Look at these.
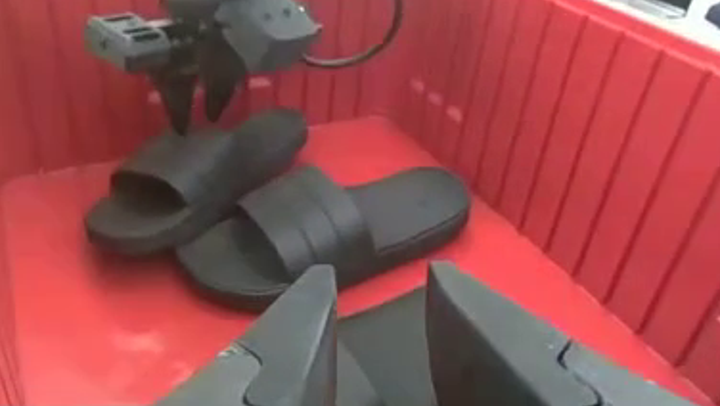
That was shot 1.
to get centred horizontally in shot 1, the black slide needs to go right.
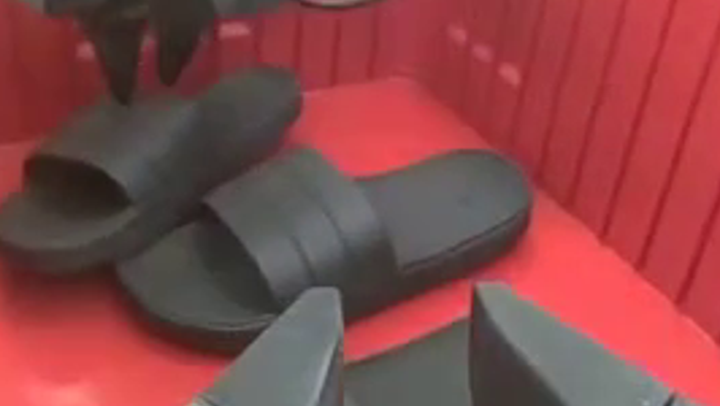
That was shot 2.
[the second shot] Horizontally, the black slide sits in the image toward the left.
